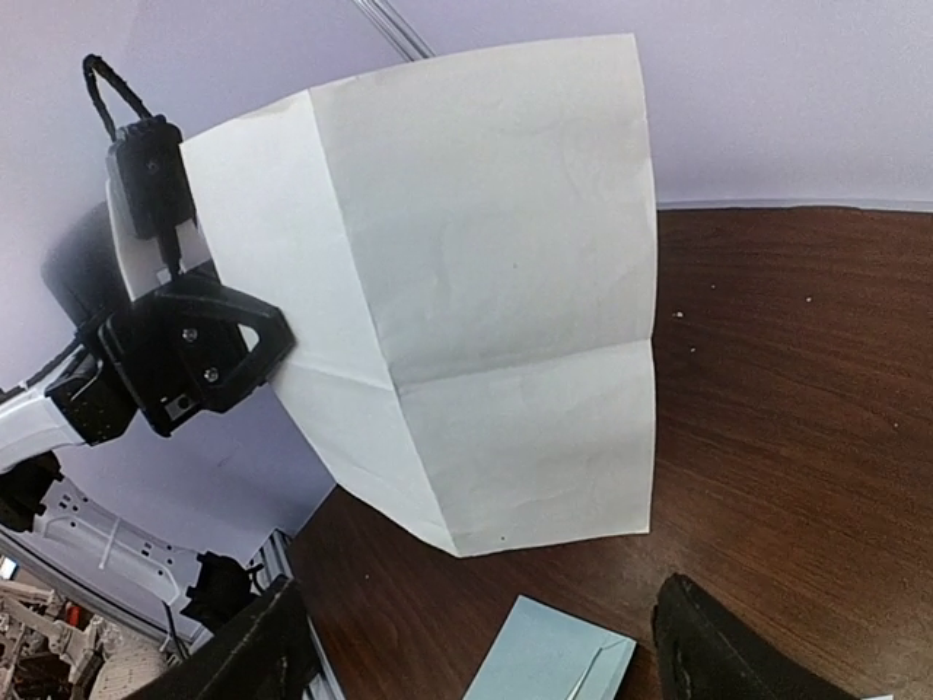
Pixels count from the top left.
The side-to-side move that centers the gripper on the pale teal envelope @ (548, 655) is six centimetres right.
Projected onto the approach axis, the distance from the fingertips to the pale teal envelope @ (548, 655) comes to fourteen centimetres.
